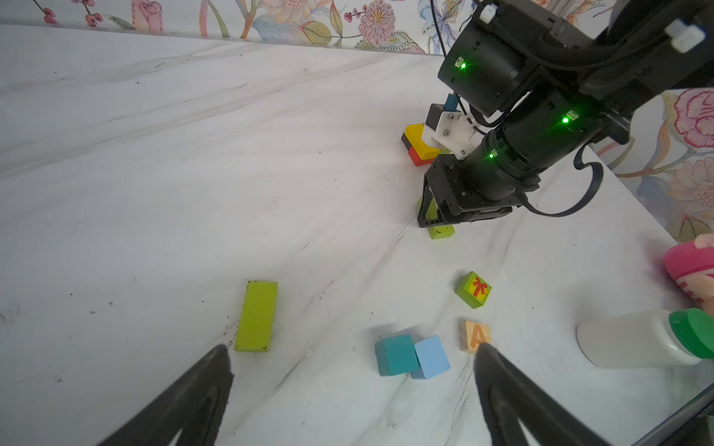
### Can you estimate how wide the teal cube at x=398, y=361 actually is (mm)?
Something like 38 mm.

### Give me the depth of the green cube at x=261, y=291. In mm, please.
Approximately 254 mm.

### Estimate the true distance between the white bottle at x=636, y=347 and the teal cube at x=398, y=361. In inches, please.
My estimate is 10.2 in.

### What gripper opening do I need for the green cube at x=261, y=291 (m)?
About 0.030 m.

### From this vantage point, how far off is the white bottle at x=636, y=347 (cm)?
Its depth is about 26.5 cm.

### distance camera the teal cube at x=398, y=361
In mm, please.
Approximately 234 mm.

